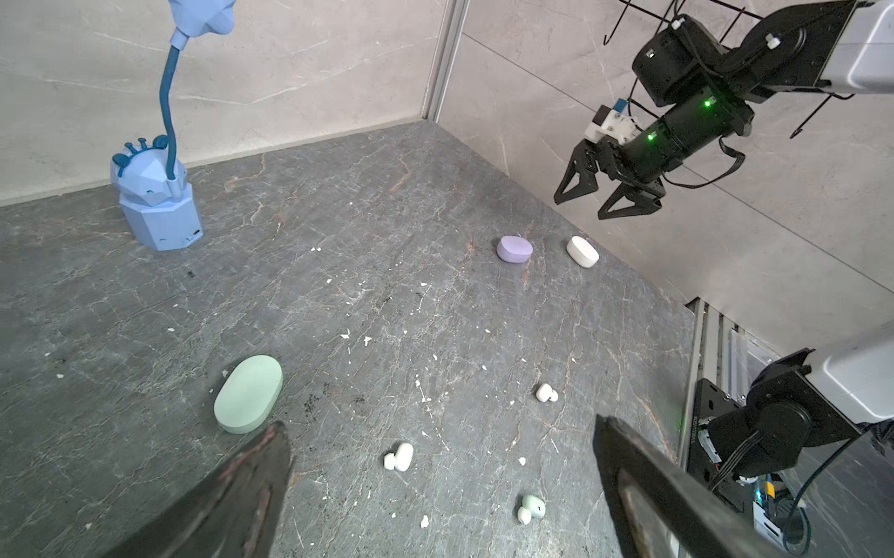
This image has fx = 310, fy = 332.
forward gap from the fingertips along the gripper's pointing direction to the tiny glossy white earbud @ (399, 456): 12 cm.
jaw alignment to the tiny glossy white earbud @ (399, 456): 4 cm to the left, then 18 cm down.
